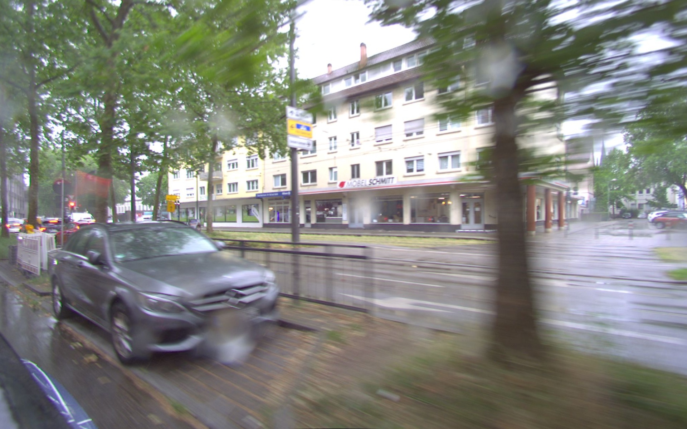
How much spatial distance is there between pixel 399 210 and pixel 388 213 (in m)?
2.09

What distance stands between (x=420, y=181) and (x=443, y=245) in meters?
8.65

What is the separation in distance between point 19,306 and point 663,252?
69.7 feet

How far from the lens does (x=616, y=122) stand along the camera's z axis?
2.85m

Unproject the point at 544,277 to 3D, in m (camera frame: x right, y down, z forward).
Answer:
(4.84, 1.47, 8.39)

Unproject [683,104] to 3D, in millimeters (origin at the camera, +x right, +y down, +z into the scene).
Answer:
(2730, -834, 2819)

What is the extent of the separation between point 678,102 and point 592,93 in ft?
1.87

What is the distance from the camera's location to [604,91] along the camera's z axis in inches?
114

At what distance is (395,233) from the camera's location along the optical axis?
2835 centimetres

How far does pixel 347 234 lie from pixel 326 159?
8260 mm

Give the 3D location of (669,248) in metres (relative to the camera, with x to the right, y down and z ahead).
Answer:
(13.28, 1.38, 14.33)

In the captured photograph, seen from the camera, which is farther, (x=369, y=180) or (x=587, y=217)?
(x=587, y=217)

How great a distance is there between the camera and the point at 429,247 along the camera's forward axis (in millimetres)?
16903

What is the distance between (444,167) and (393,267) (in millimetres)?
17684

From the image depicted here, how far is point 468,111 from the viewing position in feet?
10.2

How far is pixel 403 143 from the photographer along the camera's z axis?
2788 centimetres

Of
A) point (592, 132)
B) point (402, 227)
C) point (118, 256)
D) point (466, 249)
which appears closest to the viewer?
point (592, 132)

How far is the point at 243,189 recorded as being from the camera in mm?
42230

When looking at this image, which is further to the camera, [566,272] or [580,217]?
[580,217]

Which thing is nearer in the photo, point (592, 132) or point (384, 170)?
point (592, 132)

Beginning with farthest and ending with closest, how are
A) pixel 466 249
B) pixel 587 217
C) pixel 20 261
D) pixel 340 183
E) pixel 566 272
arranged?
pixel 587 217 > pixel 340 183 > pixel 466 249 > pixel 20 261 > pixel 566 272

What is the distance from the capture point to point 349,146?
31.7 meters

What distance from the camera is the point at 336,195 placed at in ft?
107
